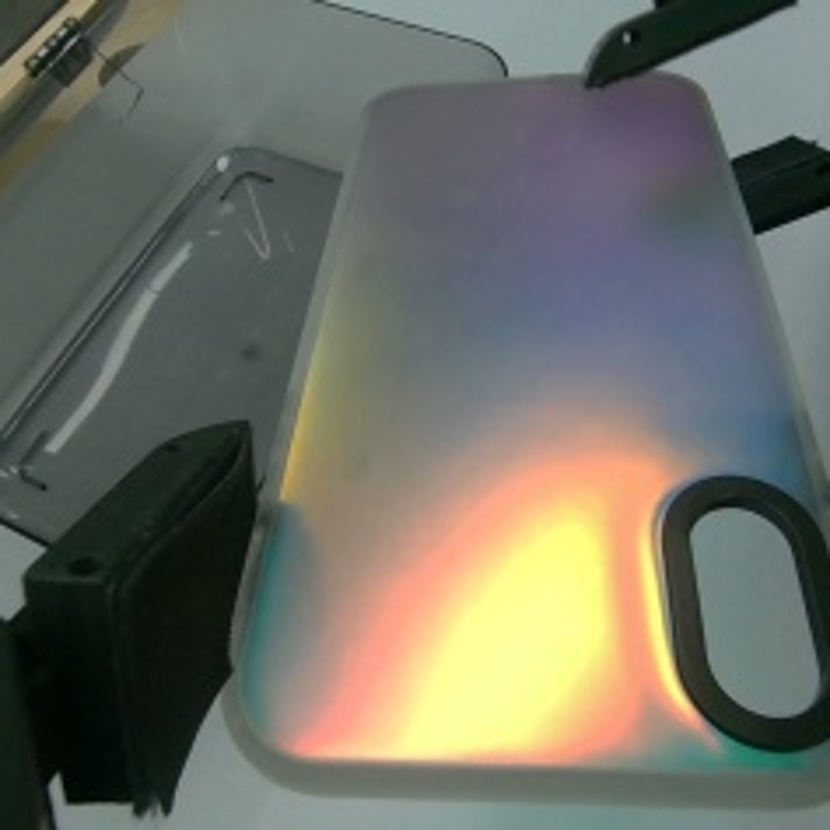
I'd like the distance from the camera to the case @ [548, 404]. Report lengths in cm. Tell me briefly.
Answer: The distance between the lens and the case @ [548, 404] is 9.4 cm.
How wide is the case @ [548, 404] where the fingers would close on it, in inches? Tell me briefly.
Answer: The case @ [548, 404] measures 2.5 in across.
